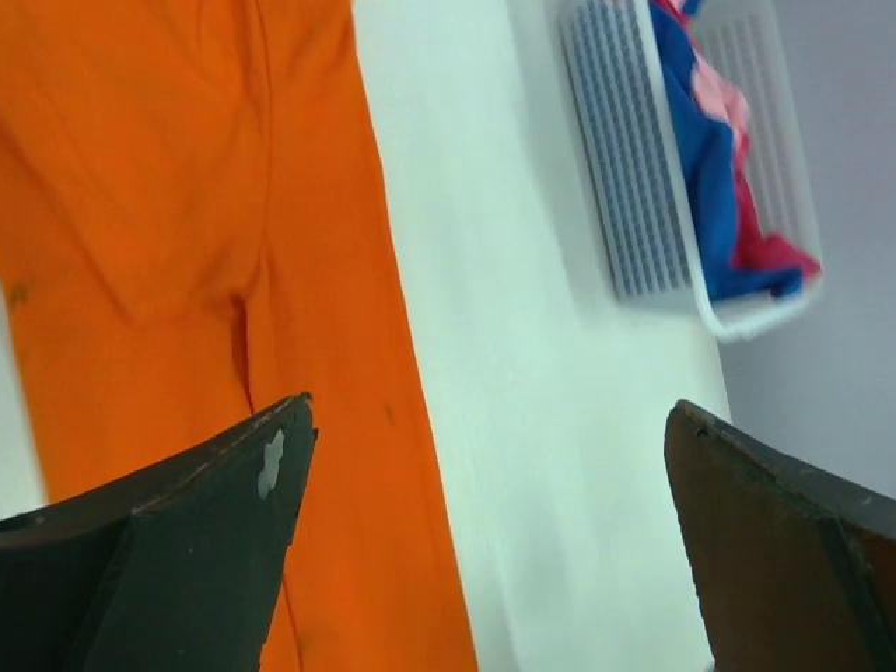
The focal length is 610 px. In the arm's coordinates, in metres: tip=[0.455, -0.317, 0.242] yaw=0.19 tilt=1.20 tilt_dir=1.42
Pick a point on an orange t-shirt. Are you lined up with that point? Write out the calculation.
Orange t-shirt: at (161, 210)
Where the gripper would land if lowered straight down: (207, 437)
Error right in the picture ≈ -0.035 m
Error up in the picture ≈ 0.114 m
Picture right, in the arm's axes = (cos(yaw), sin(yaw)) = (cos(0.19), sin(0.19)) = (0.982, 0.189)
Picture up, in the arm's axes = (-sin(yaw), cos(yaw)) = (-0.189, 0.982)
Move = error right * picture right + error up * picture up = -0.035 * (0.982, 0.189) + 0.114 * (-0.189, 0.982) = (-0.056, 0.105) m
New position = tip + move = (0.455, -0.317) + (-0.056, 0.105) = (0.399, -0.212) m
Length of the move = sqrt((-0.056)^2 + 0.105^2) = 0.119 m
Lined up (within 0.02 m)? 0.119 >= 0.02, so no
